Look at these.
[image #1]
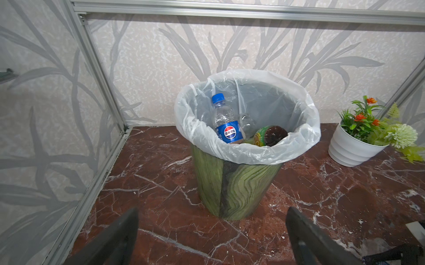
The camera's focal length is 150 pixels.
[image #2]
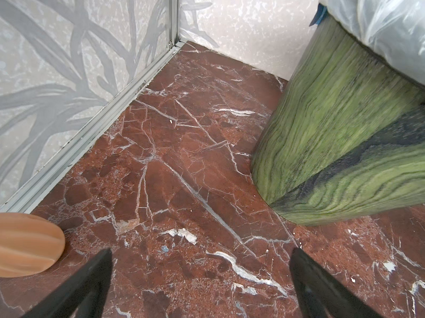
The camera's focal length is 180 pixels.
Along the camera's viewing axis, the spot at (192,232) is 277 mm out.
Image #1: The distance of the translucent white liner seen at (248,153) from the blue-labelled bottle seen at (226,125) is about 153 mm.
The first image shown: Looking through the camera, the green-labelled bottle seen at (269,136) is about 289 mm away.
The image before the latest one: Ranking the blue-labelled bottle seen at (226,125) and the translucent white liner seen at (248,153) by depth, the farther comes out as the blue-labelled bottle.
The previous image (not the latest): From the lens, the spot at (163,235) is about 349 mm away.
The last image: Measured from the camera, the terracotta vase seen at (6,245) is 150 mm away.
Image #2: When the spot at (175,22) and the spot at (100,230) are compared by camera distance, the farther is the spot at (175,22).
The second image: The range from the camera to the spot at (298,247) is 299 mm.
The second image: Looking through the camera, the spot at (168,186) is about 304 mm away.
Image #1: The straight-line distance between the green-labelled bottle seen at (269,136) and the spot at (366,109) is 402 mm.
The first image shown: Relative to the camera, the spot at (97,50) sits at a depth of 486 mm.
